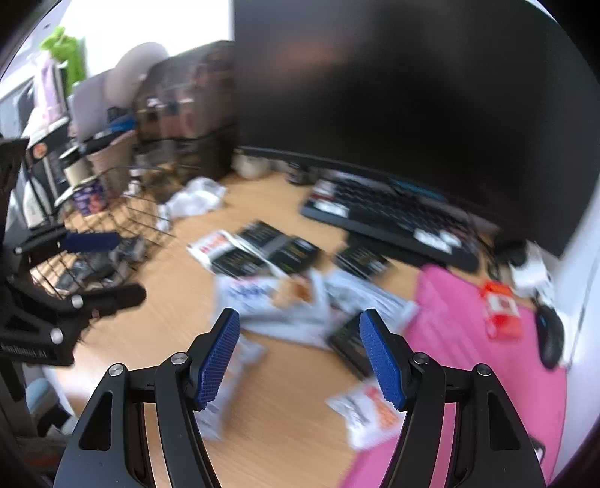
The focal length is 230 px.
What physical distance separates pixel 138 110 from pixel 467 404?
0.685 metres

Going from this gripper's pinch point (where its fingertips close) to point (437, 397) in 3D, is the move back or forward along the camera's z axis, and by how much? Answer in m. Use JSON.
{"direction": "back", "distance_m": 0.078}

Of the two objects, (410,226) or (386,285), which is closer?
(386,285)

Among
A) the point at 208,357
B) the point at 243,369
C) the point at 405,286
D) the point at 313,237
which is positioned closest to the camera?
the point at 208,357

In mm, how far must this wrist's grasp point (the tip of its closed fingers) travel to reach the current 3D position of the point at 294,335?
106

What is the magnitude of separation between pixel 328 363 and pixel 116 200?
1.989 feet

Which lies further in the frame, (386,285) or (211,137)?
(211,137)

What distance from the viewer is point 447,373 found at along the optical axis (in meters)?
0.066

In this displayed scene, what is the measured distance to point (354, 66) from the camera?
0.190 m

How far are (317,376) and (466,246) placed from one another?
0.962ft

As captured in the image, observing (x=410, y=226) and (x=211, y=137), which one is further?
(x=211, y=137)

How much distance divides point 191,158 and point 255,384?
42.7 cm

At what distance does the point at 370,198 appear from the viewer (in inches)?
14.68

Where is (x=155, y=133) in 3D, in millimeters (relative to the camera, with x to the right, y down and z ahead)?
(-334, -279, 412)

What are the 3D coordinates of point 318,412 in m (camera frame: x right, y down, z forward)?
(0.018, 0.144, 0.173)

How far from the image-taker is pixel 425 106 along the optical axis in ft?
0.605

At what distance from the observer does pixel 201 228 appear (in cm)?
36.2

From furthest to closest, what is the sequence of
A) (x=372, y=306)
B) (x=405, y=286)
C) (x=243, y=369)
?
(x=405, y=286) → (x=372, y=306) → (x=243, y=369)

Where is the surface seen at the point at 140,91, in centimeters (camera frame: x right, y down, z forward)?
(-38.0, -38.8, 35.5)

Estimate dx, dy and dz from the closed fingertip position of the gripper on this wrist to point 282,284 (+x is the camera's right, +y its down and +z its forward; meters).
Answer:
(-0.017, -0.005, 0.102)

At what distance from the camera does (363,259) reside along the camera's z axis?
0.284m

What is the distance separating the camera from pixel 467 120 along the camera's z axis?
0.168m

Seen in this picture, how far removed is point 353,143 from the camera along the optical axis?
0.258 metres

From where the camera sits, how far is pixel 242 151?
341 millimetres

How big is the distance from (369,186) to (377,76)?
0.245 metres

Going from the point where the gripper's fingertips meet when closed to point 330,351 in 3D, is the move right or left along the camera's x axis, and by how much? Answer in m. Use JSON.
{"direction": "right", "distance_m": 0.031}

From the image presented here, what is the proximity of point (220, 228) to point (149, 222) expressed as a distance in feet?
0.528
